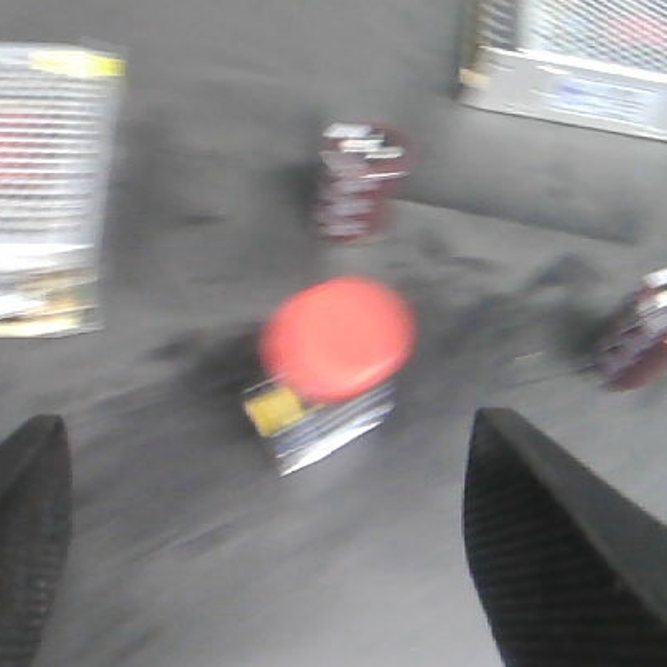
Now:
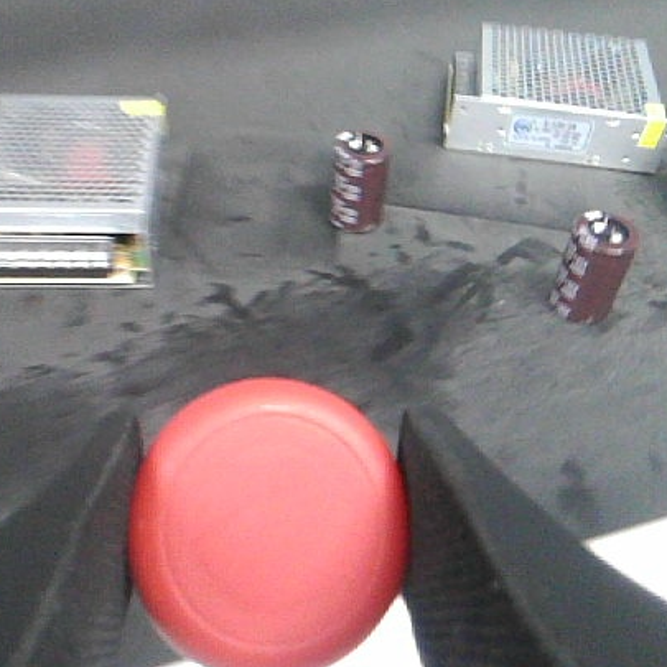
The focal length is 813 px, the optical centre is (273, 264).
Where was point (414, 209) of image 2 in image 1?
[425, 206]
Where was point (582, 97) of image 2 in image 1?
[650, 55]
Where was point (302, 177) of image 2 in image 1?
[286, 150]
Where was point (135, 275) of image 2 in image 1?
[77, 316]
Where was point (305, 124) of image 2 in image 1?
[290, 62]
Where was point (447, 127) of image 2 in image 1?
[471, 76]
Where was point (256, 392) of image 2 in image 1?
moved
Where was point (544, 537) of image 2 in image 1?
on the gripper
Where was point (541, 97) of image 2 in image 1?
[595, 48]
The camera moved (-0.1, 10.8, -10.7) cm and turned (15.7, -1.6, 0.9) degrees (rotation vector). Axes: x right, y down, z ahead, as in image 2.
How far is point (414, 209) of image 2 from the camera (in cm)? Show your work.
Same point in image 1: (425, 206)
Lens distortion: small
With the camera's turn undone = (425, 206) rotated by (-15.7, 1.6, -0.9) degrees = (453, 429)
Disparity in y = 429 - 209 = 220 px
Pixels from centre = 429 - 264 = 165 px
Depth = (focal length * move down - pixels from centre * move ahead) / disparity = (813 * 10.8 - 165 * (-10.7)) / 220 = (8780.4 - (-1765.5)) / 220 = 10545.9 / 220 = 47.9 cm
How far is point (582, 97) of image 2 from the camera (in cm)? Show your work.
Same point in image 1: (650, 55)
Lens distortion: small
With the camera's turn undone = (650, 55) rotated by (-15.7, 1.6, -0.9) degrees = (664, 275)
Disparity in y = 275 - 97 = 178 px
Pixels from centre = 275 - 264 = 11 px
Depth = (focal length * move down - pixels from centre * move ahead) / disparity = (813 * 10.8 - 11 * (-10.7)) / 178 = (8780.4 - (-117.7)) / 178 = 8898.1 / 178 = 50.0 cm
